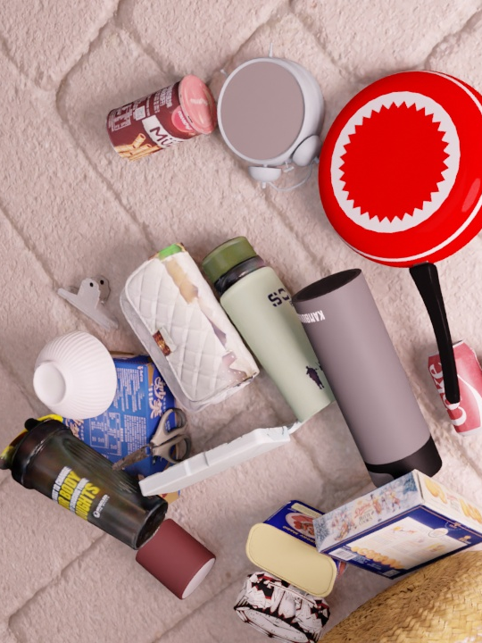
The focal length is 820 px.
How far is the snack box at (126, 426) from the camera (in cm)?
112.1
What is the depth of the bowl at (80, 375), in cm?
106.0
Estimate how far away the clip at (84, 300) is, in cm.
112.4
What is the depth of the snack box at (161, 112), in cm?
100.2
